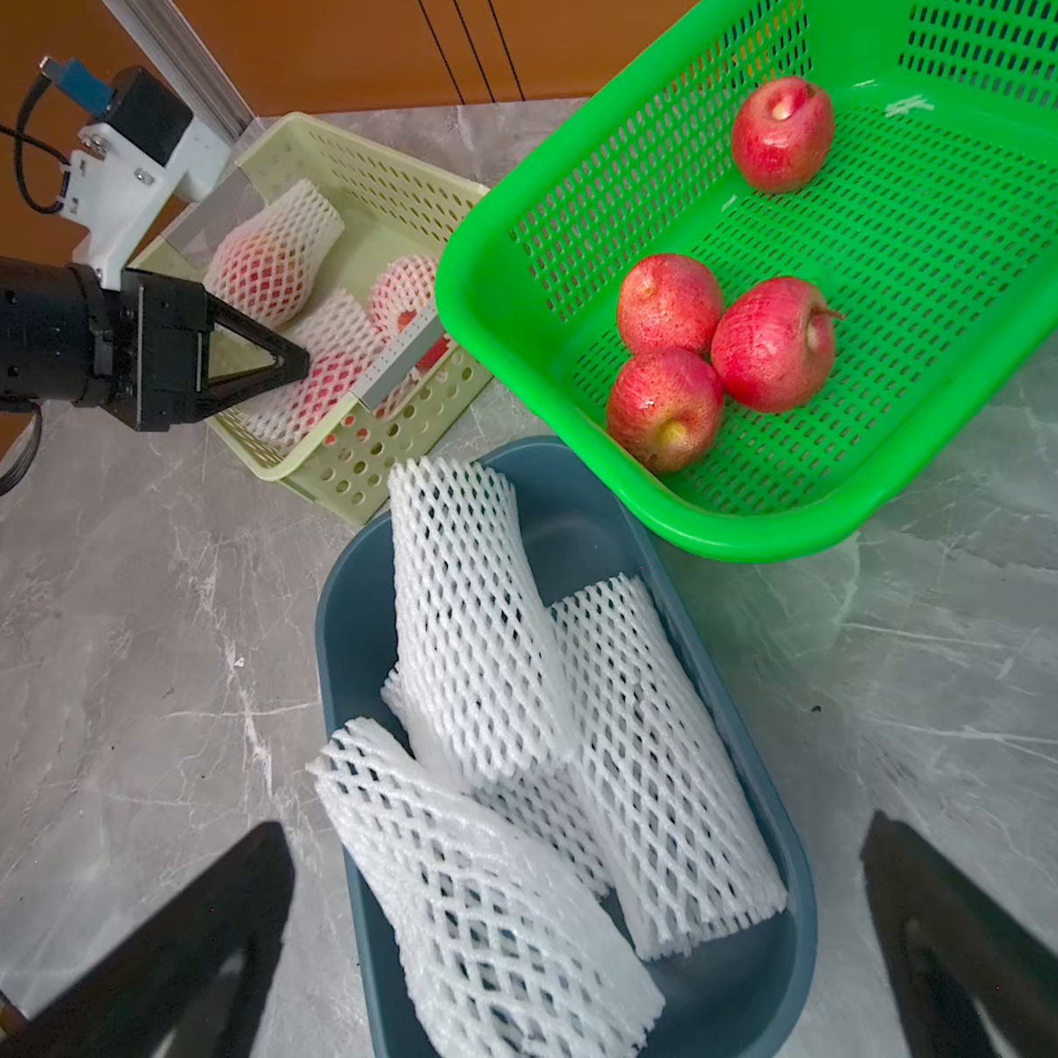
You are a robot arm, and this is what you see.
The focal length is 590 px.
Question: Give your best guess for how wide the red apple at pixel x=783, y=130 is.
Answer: 60 mm

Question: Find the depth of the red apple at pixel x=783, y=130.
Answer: 356 mm

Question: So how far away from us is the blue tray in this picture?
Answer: 227 mm

